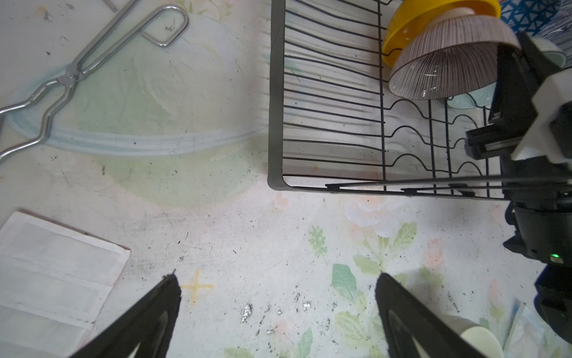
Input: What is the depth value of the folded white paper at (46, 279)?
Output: Close to 6.4 inches.
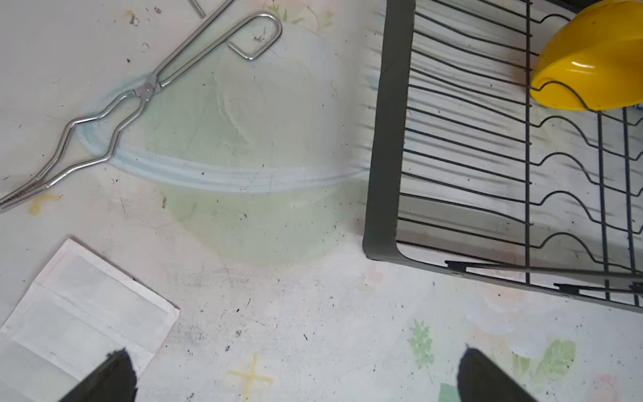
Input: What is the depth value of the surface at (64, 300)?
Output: Close to 8.1 inches.
